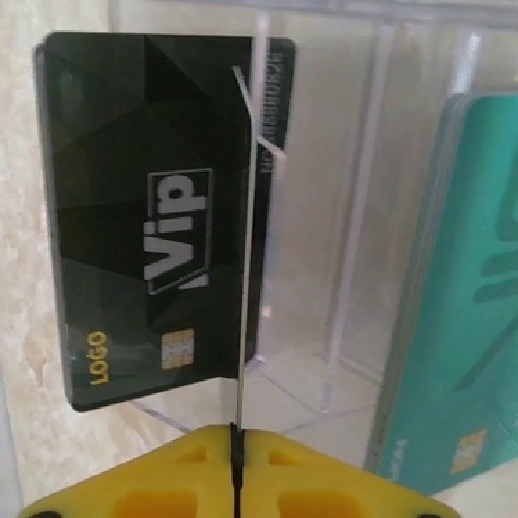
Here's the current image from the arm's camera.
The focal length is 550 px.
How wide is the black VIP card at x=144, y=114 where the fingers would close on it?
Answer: about 4.4 cm
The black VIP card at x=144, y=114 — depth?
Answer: about 10.9 cm
